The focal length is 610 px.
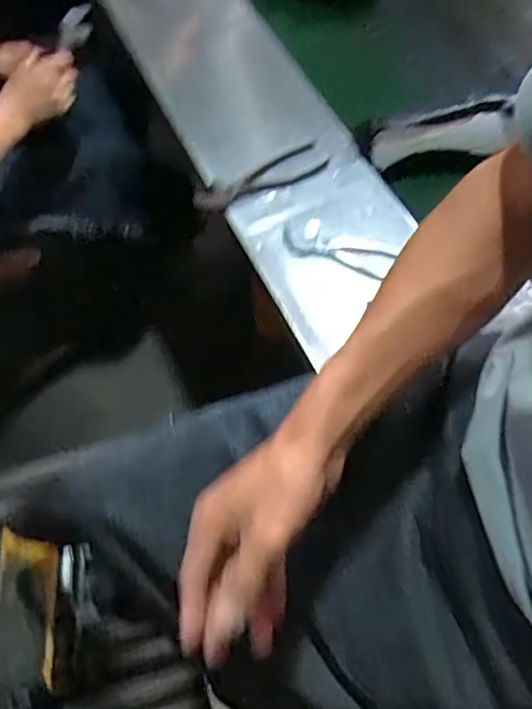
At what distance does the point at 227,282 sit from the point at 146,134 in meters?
0.446

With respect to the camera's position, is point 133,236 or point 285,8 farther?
point 133,236

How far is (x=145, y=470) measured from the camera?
63.9 centimetres

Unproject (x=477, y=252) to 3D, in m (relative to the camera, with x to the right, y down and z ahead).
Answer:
(0.153, -0.074, 0.428)

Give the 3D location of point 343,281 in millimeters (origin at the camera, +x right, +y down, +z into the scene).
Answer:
(116, -108, 888)

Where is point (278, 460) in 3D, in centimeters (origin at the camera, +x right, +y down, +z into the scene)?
(0.9, 7.0, 40.5)

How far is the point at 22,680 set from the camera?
965mm

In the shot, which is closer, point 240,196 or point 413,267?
point 413,267

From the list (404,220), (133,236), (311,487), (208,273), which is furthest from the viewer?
(208,273)

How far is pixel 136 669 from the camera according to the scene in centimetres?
101.6

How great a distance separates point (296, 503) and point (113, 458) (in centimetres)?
88.9

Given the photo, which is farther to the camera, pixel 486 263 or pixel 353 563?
pixel 353 563

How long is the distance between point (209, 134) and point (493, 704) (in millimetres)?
1164

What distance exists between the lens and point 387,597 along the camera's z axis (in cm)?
50.9

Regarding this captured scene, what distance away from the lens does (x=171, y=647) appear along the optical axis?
1.042 metres

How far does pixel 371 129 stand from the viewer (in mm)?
869

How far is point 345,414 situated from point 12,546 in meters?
0.630

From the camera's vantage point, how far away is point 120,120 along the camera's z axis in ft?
3.648

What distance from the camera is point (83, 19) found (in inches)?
38.93

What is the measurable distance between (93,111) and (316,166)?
1.431 ft

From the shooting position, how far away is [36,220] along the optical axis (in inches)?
43.90

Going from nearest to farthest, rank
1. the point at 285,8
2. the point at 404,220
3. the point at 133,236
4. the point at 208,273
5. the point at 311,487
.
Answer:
the point at 311,487 → the point at 404,220 → the point at 285,8 → the point at 133,236 → the point at 208,273

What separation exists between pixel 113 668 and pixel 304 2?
125.2cm
